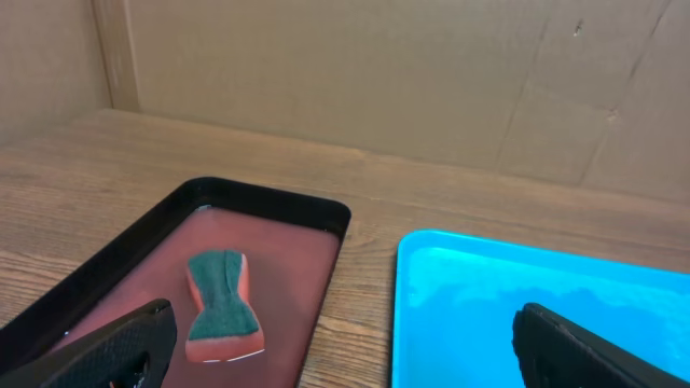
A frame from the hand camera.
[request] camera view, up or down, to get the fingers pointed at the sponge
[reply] Down.
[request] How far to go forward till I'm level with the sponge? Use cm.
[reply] Around 10 centimetres.
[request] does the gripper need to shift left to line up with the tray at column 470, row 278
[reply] Nope.
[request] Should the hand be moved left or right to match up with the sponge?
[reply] Left.
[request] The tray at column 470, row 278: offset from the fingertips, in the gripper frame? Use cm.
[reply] Right 13 centimetres, down 16 centimetres and forward 21 centimetres.
